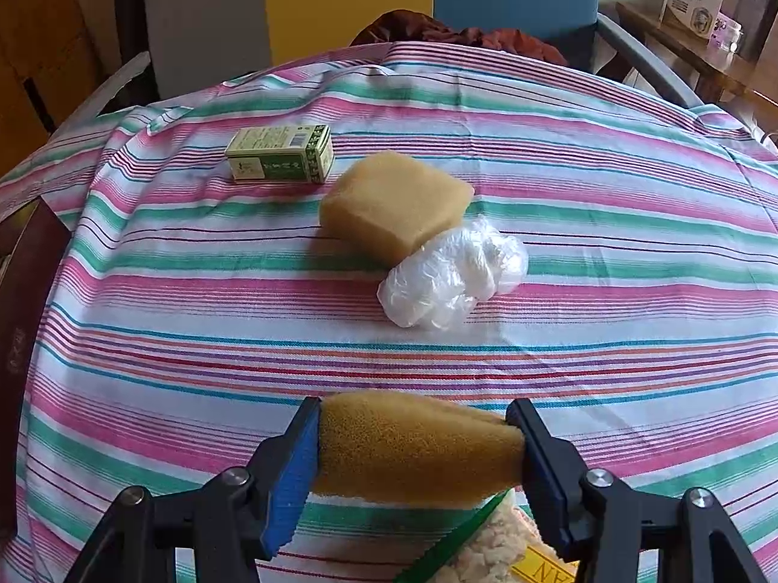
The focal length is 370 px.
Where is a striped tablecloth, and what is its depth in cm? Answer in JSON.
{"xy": [636, 258], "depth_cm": 21.0}
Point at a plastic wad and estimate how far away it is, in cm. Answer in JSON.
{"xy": [455, 276], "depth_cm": 16.4}
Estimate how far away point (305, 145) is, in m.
0.215
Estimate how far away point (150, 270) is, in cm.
19.9
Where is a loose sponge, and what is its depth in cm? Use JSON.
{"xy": [394, 206], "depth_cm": 18.3}
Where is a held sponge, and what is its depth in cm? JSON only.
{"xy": [418, 448], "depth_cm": 10.2}
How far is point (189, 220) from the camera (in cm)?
22.0
